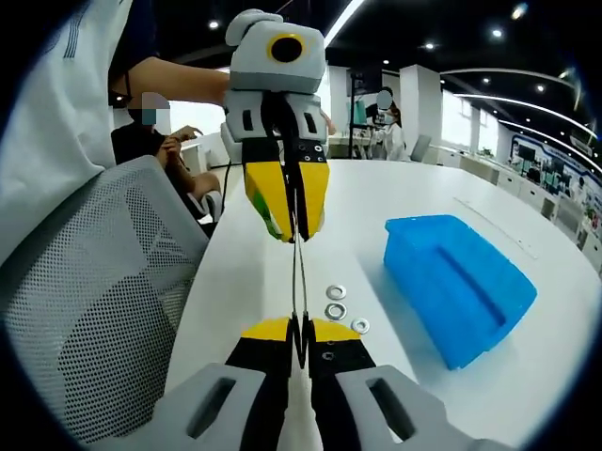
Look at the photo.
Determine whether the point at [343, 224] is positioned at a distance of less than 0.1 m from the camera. No
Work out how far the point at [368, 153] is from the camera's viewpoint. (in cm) Approx. 226.9 cm
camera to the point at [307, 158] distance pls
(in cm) Approx. 12.2 cm
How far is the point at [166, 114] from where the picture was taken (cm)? Approx. 327.1 cm
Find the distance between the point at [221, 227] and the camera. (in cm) Approx. 30.7 cm
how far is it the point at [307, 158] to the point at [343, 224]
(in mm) Approx. 199 mm
